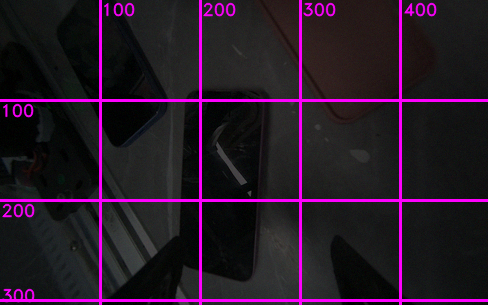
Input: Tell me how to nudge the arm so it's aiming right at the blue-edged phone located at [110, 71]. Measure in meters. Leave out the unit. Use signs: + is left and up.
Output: (0.142, 0.074)
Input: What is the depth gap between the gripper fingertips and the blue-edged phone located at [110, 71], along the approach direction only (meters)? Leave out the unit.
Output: 0.124
